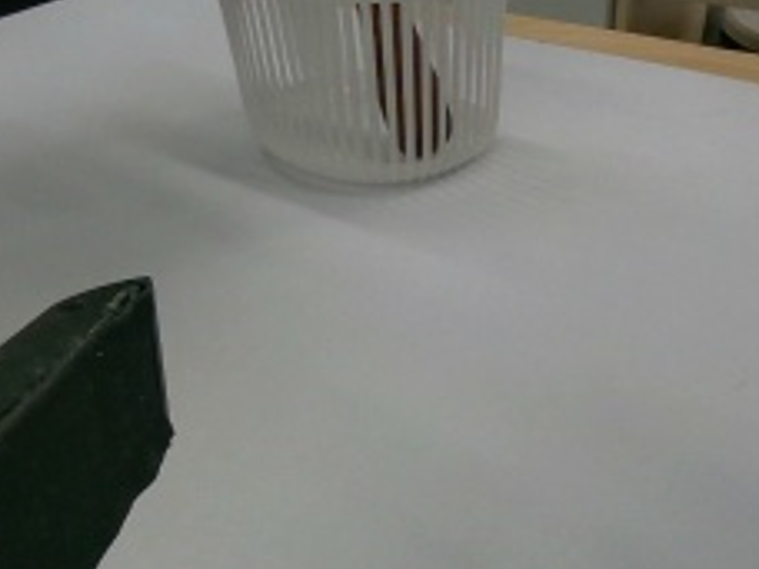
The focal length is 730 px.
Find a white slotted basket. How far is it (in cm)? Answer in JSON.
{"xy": [367, 41], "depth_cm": 28.0}
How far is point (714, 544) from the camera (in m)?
0.176
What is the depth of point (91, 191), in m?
0.335
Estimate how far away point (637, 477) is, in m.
0.193
